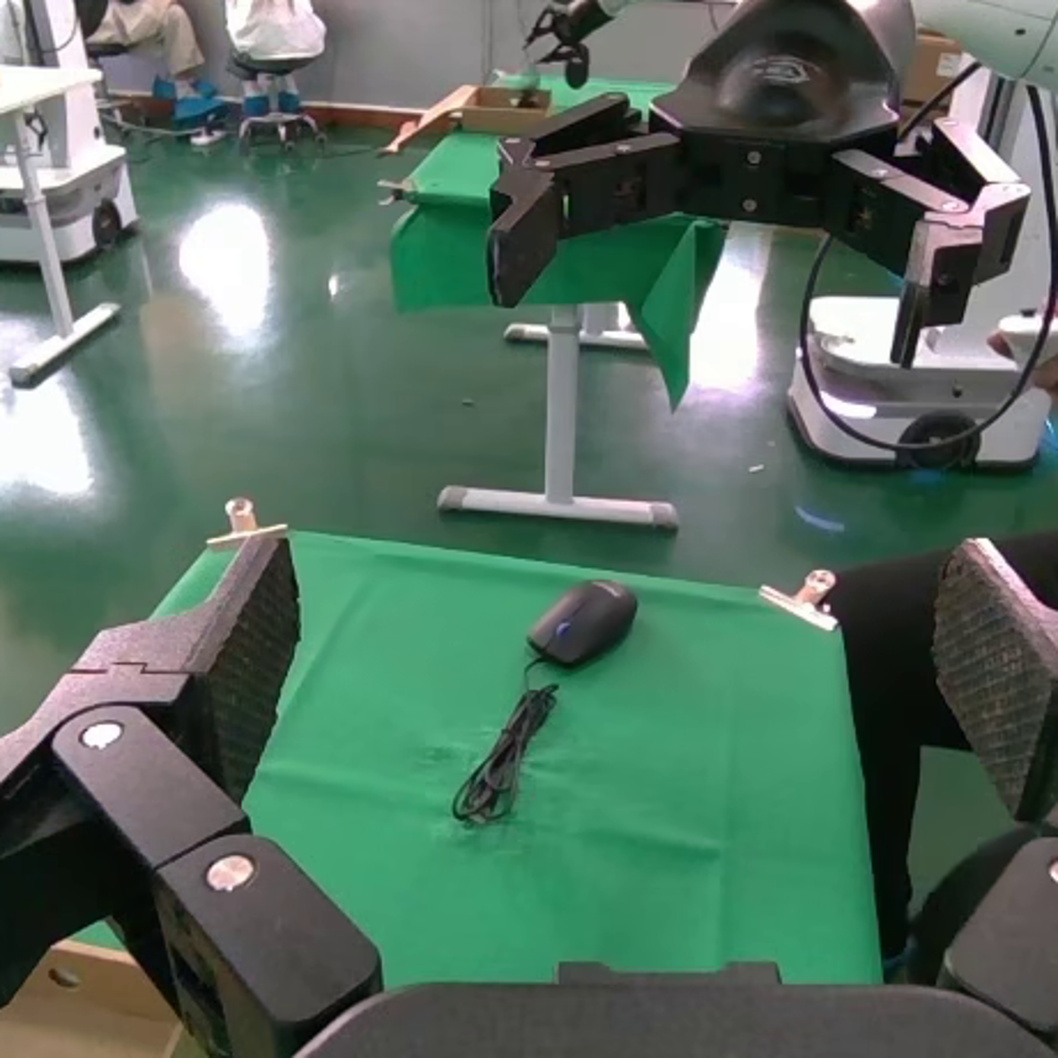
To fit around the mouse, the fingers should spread 6.2 centimeters.
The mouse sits 84.0 centimeters from the camera.
